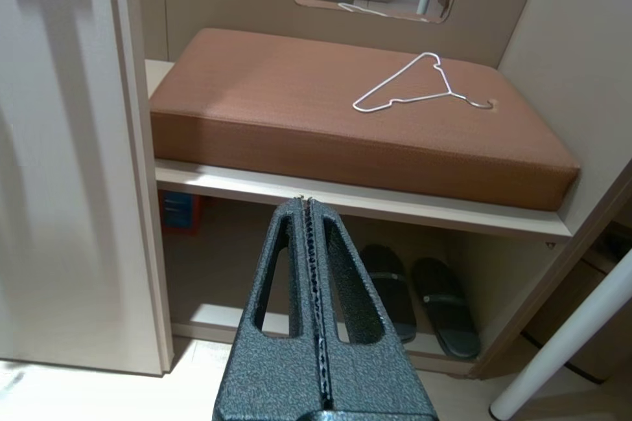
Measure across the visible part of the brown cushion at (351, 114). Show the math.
True size ≈ 66.8 cm
Edges: (157, 88), (562, 144)
Size in the image = √((562 − 157)² + (144 − 88)²) = 409 px
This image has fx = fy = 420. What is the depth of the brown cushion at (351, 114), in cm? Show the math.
Depth = focal length × true size / size in the image = 420 × 66.8 / 409 = 68.6 cm
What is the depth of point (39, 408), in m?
0.804
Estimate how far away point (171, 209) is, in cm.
107.8
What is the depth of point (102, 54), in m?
0.447
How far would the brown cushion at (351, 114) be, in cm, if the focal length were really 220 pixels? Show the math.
Depth = focal length × true size / size in the image = 220 × 66.8 / 409 = 35.9 cm
